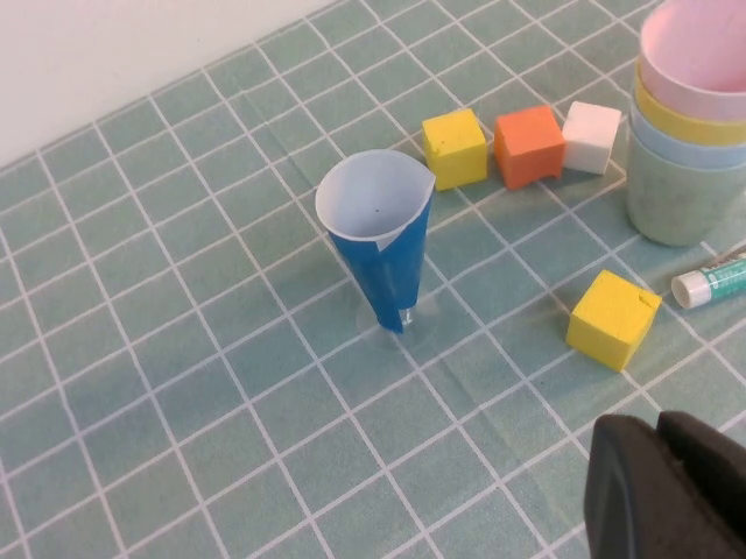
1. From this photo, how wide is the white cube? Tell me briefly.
Roughly 3.3 cm.
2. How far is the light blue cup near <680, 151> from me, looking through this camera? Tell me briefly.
Looks like 36.4 cm.
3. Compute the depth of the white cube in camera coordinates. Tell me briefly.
I'd estimate 46.1 cm.
